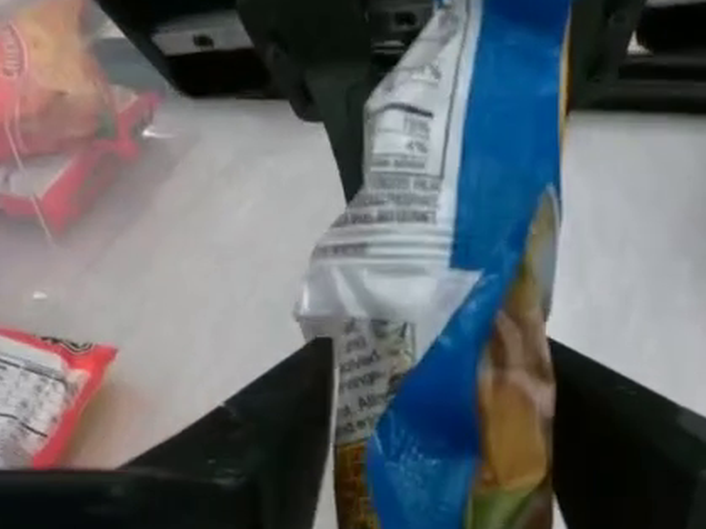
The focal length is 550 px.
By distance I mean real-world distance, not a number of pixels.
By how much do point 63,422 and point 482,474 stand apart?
0.696 feet

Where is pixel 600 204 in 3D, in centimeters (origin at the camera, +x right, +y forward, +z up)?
(16.3, 35.2, 3.9)

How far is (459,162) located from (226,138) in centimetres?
36.4

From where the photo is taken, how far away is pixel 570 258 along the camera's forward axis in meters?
0.321

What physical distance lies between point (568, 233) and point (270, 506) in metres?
0.311

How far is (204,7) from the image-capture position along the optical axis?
15.0 centimetres

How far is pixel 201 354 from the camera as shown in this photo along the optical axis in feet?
0.925

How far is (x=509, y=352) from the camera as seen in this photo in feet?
0.248

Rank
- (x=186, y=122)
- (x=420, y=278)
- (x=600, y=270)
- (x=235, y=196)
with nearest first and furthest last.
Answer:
(x=420, y=278)
(x=600, y=270)
(x=235, y=196)
(x=186, y=122)

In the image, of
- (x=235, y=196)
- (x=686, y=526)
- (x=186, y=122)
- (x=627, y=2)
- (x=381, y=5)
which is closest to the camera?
(x=686, y=526)

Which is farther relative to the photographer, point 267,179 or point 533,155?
point 267,179

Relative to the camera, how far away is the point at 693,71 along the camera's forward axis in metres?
0.441

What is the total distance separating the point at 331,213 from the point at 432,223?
276 millimetres

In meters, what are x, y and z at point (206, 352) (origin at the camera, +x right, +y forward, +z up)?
(-0.075, 0.283, -0.045)

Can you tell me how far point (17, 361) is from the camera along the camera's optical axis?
241 mm

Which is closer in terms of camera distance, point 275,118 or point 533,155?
point 533,155

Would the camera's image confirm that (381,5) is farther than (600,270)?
No

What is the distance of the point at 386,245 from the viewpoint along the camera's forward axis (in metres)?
0.084

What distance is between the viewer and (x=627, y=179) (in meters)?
0.370

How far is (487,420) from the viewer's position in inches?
2.88

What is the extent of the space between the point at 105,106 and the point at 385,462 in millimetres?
354

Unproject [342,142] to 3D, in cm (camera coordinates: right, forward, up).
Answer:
(-0.2, 13.3, 3.0)

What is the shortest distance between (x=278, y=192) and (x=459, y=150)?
0.297 m
